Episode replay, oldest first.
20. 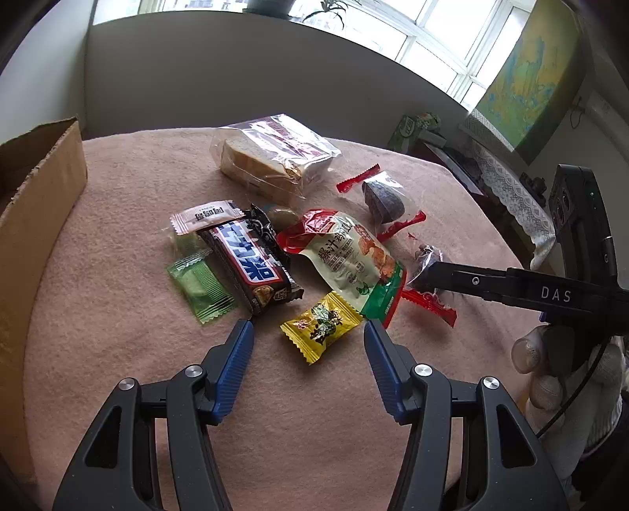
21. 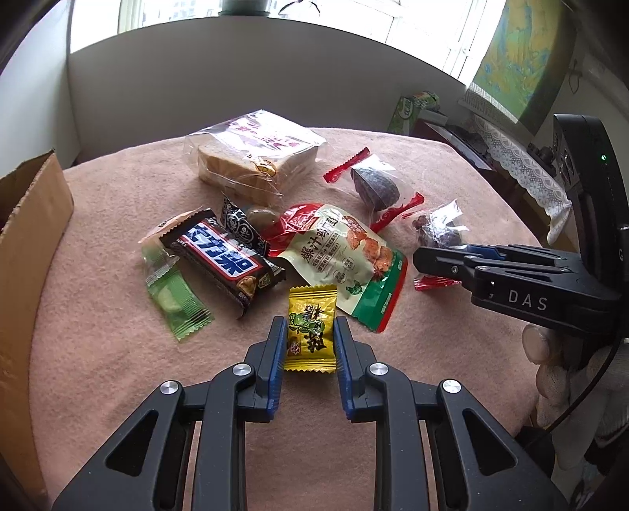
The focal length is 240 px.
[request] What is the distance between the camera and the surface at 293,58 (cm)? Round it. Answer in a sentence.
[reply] The image puts the surface at 293,58 at a depth of 51 cm.
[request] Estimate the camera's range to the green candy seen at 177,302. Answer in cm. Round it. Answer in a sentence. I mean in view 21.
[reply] The green candy seen at 177,302 sits 12 cm from the camera.
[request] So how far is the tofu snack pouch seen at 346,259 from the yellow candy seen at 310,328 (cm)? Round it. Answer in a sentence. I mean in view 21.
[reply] The estimated distance from the yellow candy seen at 310,328 to the tofu snack pouch seen at 346,259 is 6 cm.
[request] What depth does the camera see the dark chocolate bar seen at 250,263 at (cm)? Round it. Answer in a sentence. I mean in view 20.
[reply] The distance from the camera to the dark chocolate bar seen at 250,263 is 13 cm.
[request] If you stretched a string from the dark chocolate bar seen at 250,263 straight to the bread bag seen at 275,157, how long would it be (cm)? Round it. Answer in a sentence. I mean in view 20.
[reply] Between the dark chocolate bar seen at 250,263 and the bread bag seen at 275,157, the distance is 9 cm.
